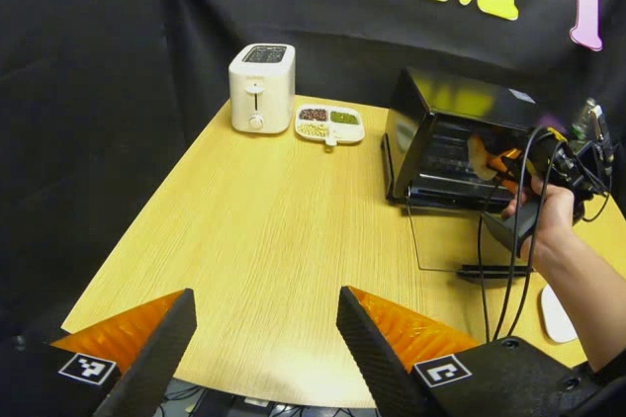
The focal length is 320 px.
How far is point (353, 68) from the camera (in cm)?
79.3
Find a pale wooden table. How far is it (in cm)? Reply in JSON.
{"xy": [260, 243], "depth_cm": 42.0}
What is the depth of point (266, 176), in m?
0.536
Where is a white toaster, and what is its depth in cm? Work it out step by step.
Pixel: (260, 87)
Edges: (229, 88), (294, 88)
Size in pixels = 294 - 229 = 65 px
Real size ≈ 11.9 cm
Depth = focal length × real size / size in pixels = 320 × 11.9 / 65 = 58.6 cm
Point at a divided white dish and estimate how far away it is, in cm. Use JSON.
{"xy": [329, 124], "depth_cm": 67.2}
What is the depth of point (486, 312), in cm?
31.7
